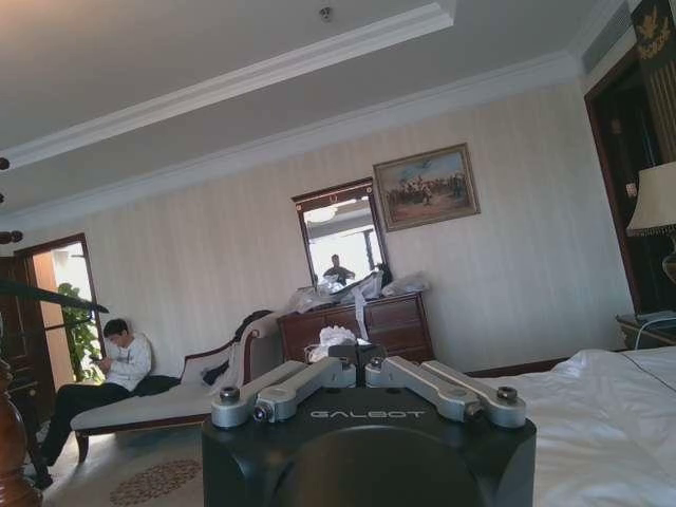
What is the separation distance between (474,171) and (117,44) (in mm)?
2729

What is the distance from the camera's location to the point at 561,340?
333.8cm

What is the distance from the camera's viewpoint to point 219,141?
367.5 cm

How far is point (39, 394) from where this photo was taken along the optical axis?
440.4cm

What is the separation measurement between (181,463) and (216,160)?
2.669m

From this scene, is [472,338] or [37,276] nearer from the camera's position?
[472,338]

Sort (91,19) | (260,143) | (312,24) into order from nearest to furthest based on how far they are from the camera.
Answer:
(91,19) → (312,24) → (260,143)

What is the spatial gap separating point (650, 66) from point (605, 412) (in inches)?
87.10

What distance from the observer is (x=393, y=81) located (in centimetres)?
322.0

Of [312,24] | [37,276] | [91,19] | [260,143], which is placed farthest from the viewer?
[37,276]

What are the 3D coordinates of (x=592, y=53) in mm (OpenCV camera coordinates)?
(1895, -1497, 3005)

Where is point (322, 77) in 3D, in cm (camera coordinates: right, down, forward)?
(-7.8, -127.4, 292.5)

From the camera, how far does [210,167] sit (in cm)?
404.8

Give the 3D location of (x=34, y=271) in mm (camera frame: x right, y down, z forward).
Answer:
(-3373, 169, 4615)

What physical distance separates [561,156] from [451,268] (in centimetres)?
126.1

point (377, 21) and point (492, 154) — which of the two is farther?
point (492, 154)

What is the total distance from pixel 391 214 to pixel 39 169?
3033 millimetres

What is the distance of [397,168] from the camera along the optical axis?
363.7 centimetres

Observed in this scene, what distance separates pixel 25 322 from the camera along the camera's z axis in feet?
14.539

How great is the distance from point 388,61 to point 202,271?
8.383 feet

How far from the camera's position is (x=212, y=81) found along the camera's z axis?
288.3cm

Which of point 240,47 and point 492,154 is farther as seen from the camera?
point 492,154

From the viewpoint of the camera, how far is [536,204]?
3.385 metres
